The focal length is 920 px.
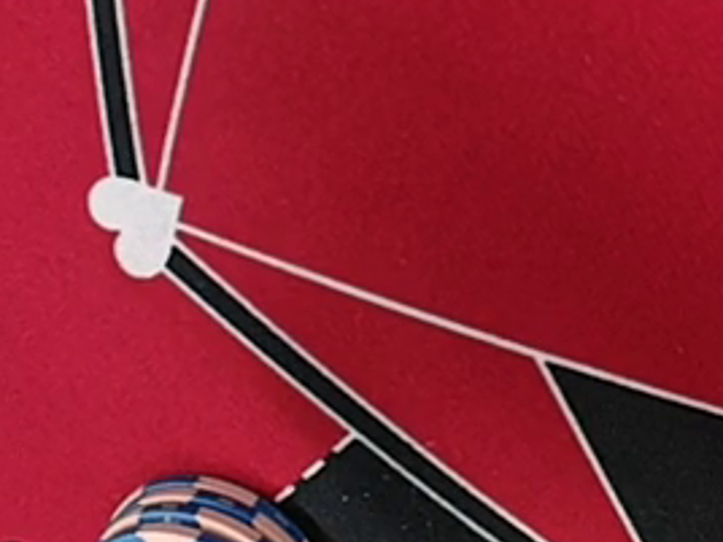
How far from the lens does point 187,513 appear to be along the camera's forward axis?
0.462 ft

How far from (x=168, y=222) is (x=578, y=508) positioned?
75 millimetres

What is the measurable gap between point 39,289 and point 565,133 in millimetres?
87

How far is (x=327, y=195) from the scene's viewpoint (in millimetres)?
129

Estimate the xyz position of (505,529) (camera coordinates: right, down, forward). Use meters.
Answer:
(0.022, 0.041, 0.139)

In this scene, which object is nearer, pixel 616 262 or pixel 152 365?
pixel 616 262

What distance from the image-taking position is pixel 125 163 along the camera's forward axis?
0.135m

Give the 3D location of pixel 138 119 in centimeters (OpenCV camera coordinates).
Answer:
(-3.3, -2.2, 13.2)

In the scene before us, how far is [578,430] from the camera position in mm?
131

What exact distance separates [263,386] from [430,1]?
6.3cm

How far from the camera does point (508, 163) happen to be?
0.397 ft

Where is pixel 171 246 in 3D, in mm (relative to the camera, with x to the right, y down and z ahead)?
(-29, -3, 137)

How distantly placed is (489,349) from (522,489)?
0.078 ft

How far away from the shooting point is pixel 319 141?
126 mm

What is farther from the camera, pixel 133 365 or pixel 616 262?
pixel 133 365

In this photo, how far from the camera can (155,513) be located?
143 mm

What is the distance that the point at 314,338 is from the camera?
136 mm

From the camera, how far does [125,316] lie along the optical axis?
0.143 meters

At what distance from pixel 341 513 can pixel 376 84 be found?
0.224ft

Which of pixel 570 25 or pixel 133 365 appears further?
pixel 133 365

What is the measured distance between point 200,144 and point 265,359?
0.111ft
